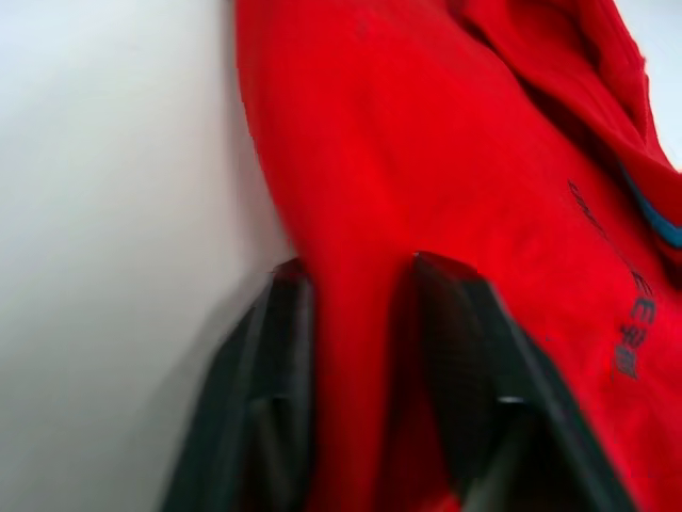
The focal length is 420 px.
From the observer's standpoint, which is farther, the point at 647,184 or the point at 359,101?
the point at 647,184

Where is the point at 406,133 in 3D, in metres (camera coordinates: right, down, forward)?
(0.019, -0.033, 0.118)

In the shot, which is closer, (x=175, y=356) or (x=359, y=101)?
(x=175, y=356)

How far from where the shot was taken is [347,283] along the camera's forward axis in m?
0.08

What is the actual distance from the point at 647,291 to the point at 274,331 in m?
0.14

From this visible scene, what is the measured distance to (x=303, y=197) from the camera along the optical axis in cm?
9.3

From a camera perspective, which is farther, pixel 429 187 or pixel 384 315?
pixel 429 187

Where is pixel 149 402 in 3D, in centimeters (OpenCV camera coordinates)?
(-3.5, 2.7, 7.6)

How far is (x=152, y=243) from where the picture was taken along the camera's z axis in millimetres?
89

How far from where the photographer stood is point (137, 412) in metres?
0.07

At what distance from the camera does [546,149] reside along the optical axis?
6.19 inches

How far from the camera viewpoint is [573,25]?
19.2 centimetres

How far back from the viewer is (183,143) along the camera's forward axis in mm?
101

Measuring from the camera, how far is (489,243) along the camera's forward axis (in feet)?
0.39

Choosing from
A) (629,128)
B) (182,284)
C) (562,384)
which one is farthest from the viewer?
(629,128)

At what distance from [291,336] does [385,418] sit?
25mm

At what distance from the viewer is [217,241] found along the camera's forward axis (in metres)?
0.09

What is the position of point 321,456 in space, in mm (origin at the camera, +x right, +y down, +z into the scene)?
(-3, 33, 68)

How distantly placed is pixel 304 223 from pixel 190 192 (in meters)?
0.03

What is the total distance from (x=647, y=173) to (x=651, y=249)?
0.03 m

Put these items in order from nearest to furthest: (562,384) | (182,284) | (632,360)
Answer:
1. (562,384)
2. (182,284)
3. (632,360)

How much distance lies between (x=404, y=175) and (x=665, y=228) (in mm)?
128

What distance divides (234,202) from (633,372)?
12.2cm
